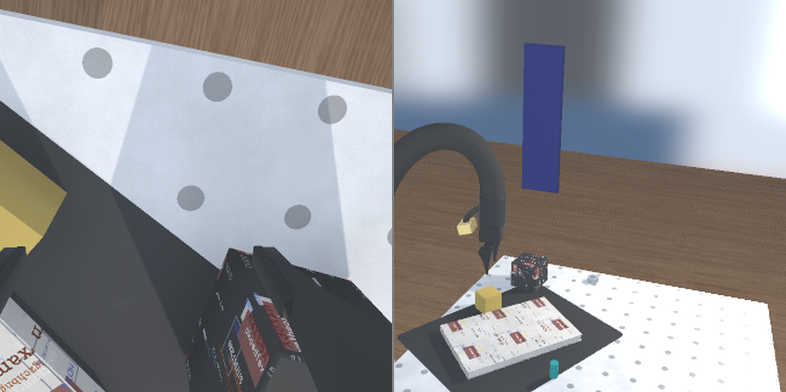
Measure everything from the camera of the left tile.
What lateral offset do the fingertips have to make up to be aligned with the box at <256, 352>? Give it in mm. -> right by 40 millimeters
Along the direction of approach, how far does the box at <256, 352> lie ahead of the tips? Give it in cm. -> roughly 1.4 centimeters
